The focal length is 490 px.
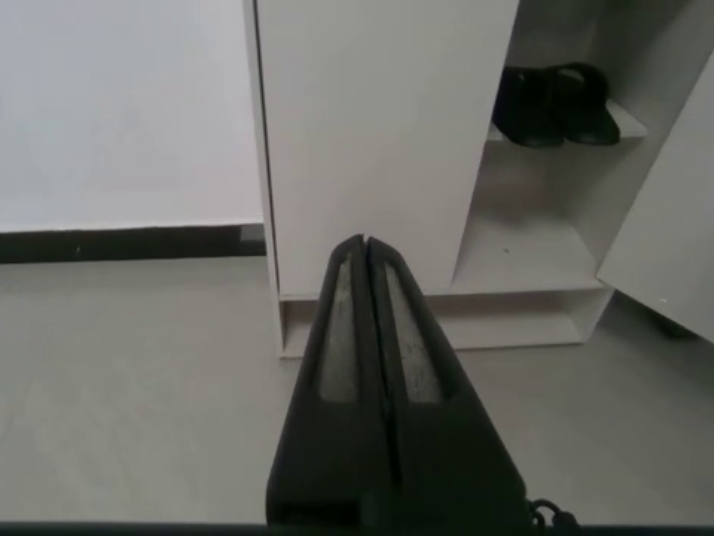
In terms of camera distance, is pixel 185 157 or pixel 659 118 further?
pixel 185 157

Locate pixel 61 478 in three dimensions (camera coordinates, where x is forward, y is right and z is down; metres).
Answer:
(0.641, -0.406, 0.290)

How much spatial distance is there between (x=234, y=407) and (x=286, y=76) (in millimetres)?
489

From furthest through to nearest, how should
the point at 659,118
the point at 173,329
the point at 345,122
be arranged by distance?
the point at 173,329, the point at 659,118, the point at 345,122

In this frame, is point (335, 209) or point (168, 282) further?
point (168, 282)

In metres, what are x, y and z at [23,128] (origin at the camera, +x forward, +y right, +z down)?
(0.767, -0.549, -0.229)

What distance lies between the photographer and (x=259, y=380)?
0.773m

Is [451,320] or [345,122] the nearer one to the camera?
[345,122]

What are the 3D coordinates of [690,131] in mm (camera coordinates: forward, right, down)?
(595, 388, -159)

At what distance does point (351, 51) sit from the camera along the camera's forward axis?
479 mm

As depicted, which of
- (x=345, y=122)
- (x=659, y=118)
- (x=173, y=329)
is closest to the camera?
(x=345, y=122)

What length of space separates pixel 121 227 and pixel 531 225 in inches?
29.46

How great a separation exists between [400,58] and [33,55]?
577mm

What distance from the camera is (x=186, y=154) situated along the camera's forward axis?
0.833 m

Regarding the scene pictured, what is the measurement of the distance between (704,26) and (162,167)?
782 mm

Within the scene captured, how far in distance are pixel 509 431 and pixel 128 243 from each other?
75.3 cm

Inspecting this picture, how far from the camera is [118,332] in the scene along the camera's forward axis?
820mm

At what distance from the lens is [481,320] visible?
86.2cm

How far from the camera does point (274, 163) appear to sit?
1.782 ft

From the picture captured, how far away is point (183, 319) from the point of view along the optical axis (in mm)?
851

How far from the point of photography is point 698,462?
0.730 meters

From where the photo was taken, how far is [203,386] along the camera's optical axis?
0.757m

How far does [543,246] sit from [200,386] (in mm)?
598
